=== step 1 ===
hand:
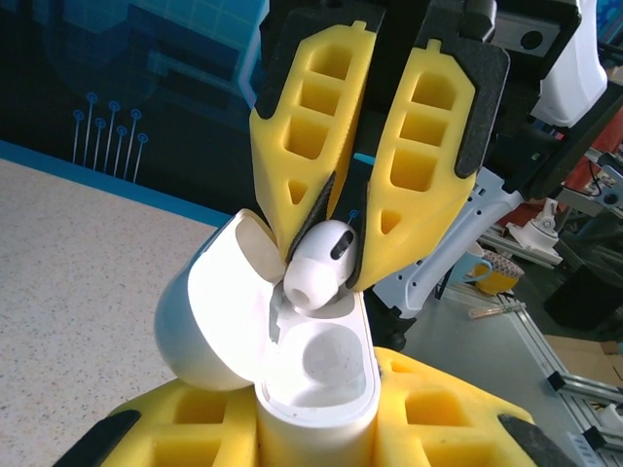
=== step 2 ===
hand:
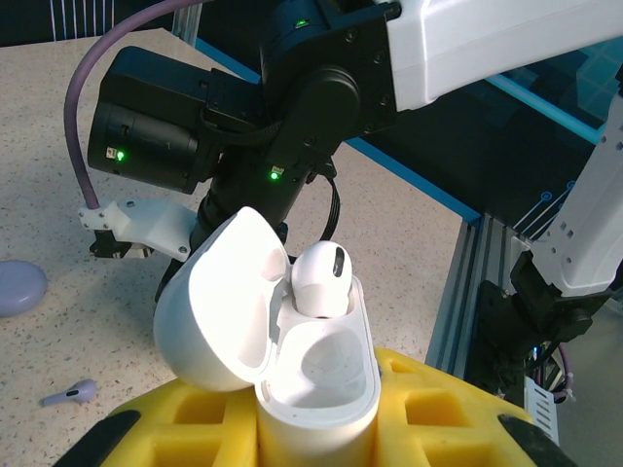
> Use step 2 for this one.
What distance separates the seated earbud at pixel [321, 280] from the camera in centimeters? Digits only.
8.5
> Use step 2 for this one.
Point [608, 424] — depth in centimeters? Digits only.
47.2
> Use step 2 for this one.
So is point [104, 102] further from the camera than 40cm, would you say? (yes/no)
no
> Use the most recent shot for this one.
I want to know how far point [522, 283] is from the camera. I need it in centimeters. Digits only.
42.5
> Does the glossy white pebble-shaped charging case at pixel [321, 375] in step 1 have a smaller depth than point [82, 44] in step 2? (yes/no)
yes
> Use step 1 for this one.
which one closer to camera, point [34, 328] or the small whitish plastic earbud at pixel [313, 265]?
small whitish plastic earbud at pixel [313, 265]
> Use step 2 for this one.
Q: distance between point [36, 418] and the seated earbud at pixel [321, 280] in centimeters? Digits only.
28.9
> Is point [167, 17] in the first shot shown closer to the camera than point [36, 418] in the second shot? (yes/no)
no
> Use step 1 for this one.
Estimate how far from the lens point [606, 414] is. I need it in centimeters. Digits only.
71.3
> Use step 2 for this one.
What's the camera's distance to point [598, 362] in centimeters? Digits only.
55.1
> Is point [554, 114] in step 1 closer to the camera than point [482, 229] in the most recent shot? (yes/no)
yes
